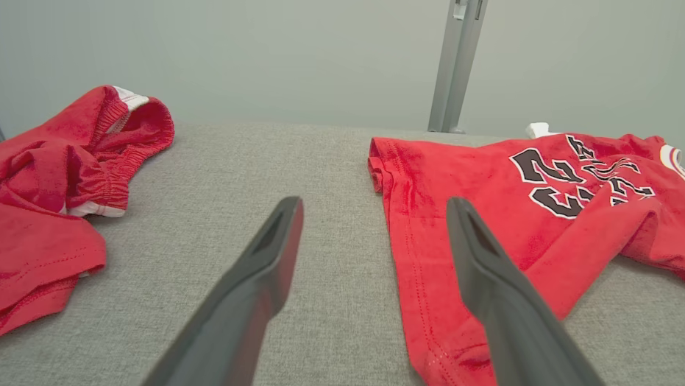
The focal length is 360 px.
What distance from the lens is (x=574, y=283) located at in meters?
0.210

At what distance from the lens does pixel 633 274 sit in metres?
0.248

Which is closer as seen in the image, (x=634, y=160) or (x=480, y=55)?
(x=634, y=160)

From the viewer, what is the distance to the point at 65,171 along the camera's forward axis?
24.8cm

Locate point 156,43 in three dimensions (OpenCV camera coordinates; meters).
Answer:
(-0.318, -0.257, 0.624)

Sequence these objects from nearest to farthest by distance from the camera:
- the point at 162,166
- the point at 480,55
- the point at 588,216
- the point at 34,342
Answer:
the point at 34,342
the point at 588,216
the point at 162,166
the point at 480,55

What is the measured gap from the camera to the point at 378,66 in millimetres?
665

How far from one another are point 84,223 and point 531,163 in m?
0.376

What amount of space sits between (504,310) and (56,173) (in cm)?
28.5

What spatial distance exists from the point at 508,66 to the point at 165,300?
26.97 inches

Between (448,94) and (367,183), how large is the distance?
450 mm

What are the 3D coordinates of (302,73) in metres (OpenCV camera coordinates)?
(-0.073, -0.221, 0.667)

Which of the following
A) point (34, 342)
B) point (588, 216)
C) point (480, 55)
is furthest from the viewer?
point (480, 55)

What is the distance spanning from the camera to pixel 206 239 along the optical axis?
0.871 ft

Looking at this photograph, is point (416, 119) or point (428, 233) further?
point (416, 119)

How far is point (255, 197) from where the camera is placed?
1.016 feet

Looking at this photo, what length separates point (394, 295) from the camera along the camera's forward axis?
9.15 inches

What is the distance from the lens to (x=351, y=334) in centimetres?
21.0

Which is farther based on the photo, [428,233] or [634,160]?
[634,160]

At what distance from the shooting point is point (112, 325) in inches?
8.25

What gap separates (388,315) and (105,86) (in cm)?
32.4

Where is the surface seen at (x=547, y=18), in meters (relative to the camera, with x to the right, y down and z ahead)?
(0.366, -0.313, 0.610)

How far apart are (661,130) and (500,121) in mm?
368
